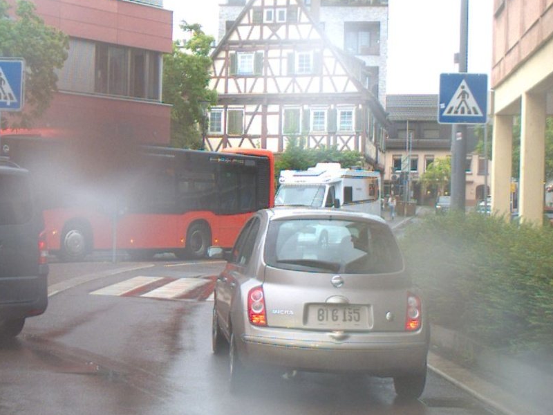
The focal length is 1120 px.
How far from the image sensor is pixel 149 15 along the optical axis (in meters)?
36.1

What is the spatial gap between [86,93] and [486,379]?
84.4ft

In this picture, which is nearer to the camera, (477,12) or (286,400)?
(286,400)

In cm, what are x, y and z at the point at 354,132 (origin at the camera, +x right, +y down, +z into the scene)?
(407, -377, 5897)

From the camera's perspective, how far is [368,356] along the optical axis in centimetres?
871

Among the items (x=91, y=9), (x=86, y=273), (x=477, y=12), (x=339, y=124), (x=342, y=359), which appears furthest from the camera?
(x=339, y=124)

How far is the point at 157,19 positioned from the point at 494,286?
2751 cm

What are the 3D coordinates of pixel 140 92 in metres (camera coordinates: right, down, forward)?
(-4.94, -3.99, 40.44)

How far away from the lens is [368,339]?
872 centimetres

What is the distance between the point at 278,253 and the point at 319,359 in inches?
33.4

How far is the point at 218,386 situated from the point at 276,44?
52.1 m

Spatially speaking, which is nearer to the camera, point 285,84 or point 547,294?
point 547,294

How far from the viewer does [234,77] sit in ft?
199

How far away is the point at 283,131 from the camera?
60.1 meters

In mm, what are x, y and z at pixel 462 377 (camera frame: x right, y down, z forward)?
(1721, 1497, 10416)

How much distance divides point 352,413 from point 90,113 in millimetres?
26759

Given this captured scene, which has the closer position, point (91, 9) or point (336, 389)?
point (336, 389)

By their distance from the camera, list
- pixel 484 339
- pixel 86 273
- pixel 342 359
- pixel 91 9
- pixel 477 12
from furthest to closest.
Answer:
pixel 91 9 > pixel 86 273 > pixel 477 12 > pixel 484 339 > pixel 342 359

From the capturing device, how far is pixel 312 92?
5944 centimetres

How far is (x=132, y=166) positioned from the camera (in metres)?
28.5

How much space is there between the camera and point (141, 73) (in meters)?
40.5

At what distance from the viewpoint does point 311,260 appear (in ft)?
29.2

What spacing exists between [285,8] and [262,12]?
1234 millimetres
